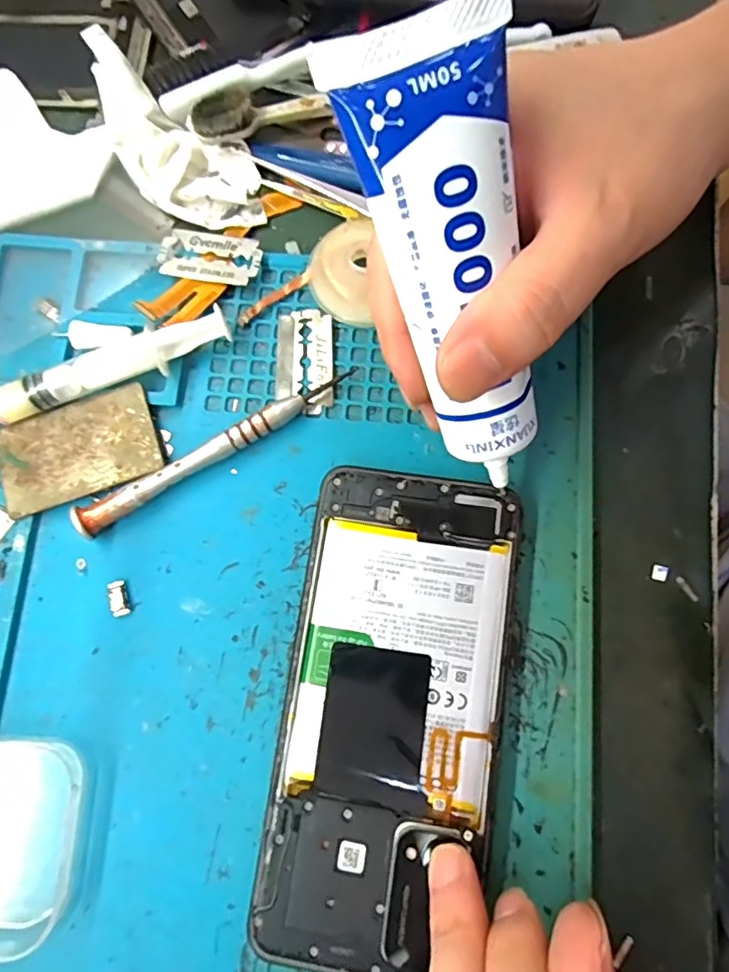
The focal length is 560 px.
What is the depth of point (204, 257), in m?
0.227
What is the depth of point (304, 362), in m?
0.219
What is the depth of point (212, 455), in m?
0.204
